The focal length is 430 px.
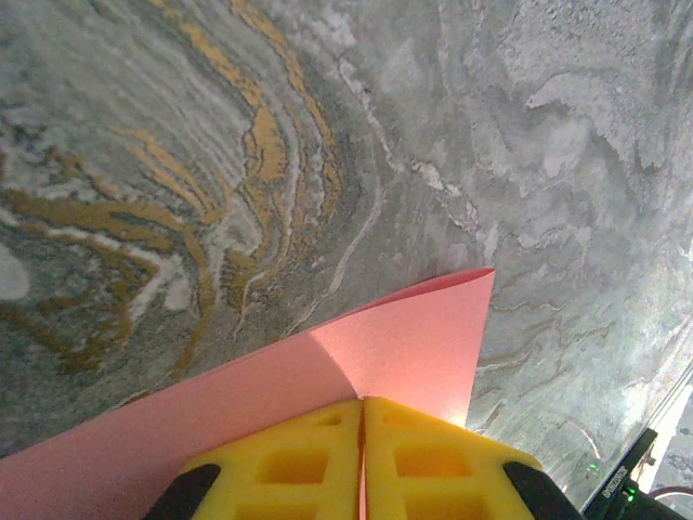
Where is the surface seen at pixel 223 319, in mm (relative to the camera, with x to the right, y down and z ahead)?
(-19, 9, 63)

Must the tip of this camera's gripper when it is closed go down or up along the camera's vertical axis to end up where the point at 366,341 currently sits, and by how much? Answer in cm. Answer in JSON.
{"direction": "up", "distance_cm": 1.9}

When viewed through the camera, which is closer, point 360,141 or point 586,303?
point 360,141

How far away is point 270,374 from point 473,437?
1.40 inches

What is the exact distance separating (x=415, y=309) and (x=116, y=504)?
6.2cm

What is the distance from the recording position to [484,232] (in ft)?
0.34

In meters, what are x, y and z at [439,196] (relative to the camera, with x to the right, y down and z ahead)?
(0.018, -0.013, 0.087)

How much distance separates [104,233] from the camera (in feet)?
0.16

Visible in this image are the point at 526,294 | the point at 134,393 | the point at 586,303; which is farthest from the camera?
the point at 586,303

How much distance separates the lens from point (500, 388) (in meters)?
0.14

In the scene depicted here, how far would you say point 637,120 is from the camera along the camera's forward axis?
14.3cm

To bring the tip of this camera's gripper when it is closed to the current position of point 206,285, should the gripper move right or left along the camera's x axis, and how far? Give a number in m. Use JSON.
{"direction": "left", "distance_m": 0.022}

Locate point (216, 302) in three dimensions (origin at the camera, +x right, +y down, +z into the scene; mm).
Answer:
(-20, 6, 61)

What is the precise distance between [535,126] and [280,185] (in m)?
0.07

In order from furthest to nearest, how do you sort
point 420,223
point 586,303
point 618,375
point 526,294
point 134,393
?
1. point 618,375
2. point 586,303
3. point 526,294
4. point 420,223
5. point 134,393

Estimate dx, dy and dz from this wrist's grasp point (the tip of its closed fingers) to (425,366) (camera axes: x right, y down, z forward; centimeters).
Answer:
(1.6, -1.0, 0.8)

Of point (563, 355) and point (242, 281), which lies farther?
point (563, 355)

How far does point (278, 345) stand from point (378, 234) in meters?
0.03

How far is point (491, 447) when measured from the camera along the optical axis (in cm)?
6.7

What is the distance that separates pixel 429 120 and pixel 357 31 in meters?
0.02

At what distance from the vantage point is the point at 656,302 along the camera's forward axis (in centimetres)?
25.9

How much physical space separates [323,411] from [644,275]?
21.0 centimetres

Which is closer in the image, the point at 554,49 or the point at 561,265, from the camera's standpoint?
the point at 554,49

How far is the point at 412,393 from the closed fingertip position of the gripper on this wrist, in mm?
16

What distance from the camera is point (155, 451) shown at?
0.06 metres

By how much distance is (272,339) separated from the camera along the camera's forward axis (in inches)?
2.77

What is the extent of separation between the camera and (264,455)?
2.68 inches
